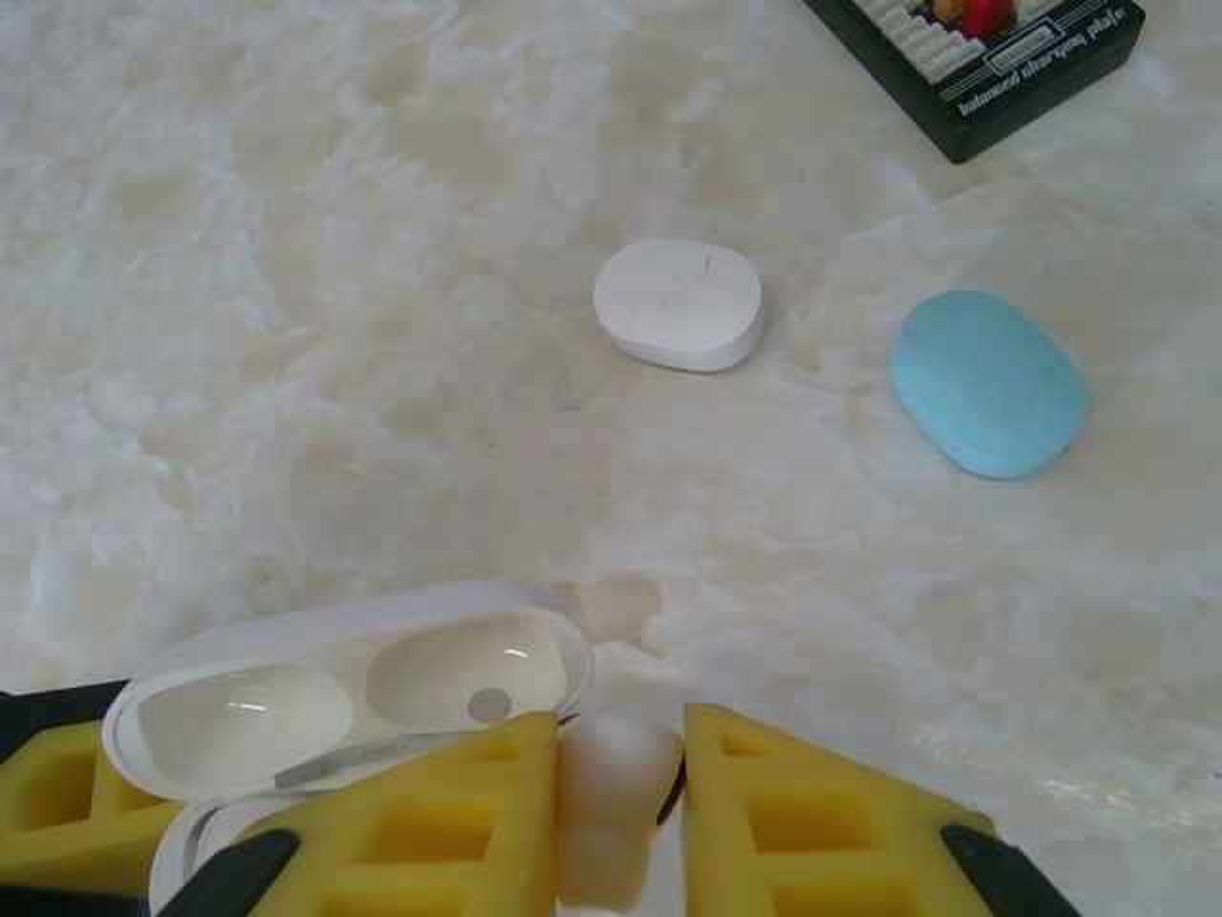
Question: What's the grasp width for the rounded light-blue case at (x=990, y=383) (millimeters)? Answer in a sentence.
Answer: The true width of the rounded light-blue case at (x=990, y=383) is 58 mm.

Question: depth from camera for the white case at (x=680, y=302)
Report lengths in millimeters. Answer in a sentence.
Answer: The distance from the camera to the white case at (x=680, y=302) comes out to 251 mm.

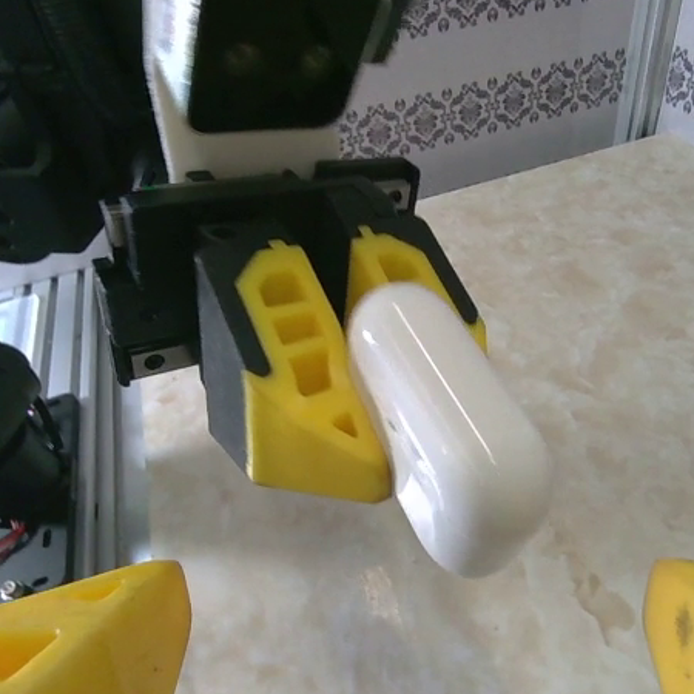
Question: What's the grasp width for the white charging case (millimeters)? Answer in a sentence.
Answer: The true width of the white charging case is 28 mm.

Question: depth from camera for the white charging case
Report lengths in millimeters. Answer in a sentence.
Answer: The distance from the camera to the white charging case comes out to 112 mm.

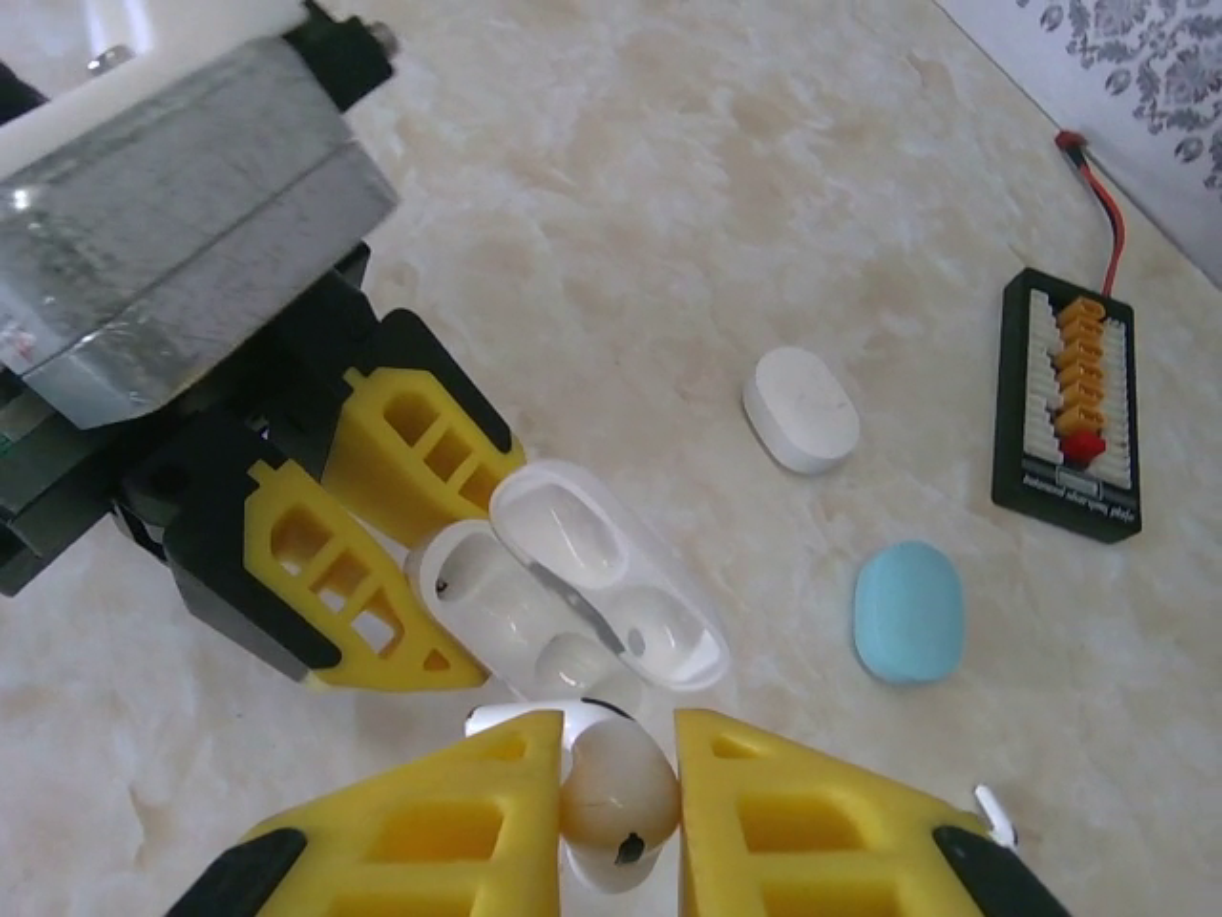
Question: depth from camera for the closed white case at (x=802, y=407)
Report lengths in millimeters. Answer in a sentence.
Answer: The distance from the camera to the closed white case at (x=802, y=407) comes out to 336 mm.

